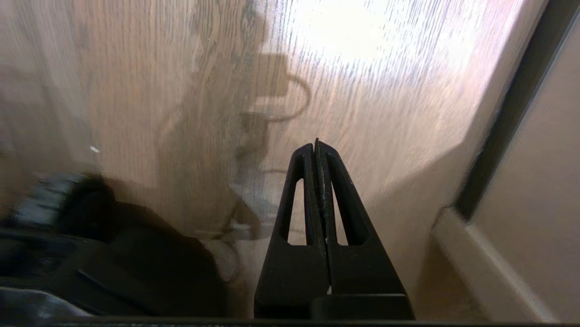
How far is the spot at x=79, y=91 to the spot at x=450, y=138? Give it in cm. 59.2 cm.
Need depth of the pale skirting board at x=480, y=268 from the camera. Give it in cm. 41.3 cm.
